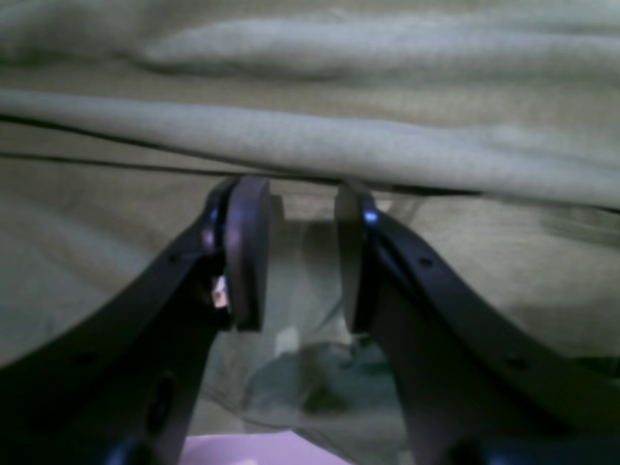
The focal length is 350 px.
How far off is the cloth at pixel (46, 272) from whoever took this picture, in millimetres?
Roughly 143 millimetres from the viewpoint.
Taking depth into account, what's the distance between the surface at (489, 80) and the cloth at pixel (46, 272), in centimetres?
I get 19.7 centimetres.
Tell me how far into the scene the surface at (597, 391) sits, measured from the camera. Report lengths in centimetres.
Approximately 5.2 centimetres.
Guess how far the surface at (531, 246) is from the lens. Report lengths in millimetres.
Around 131 millimetres.
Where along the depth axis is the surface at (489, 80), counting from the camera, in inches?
Somewhere near 5.6 inches.
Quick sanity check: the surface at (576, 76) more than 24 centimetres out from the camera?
no
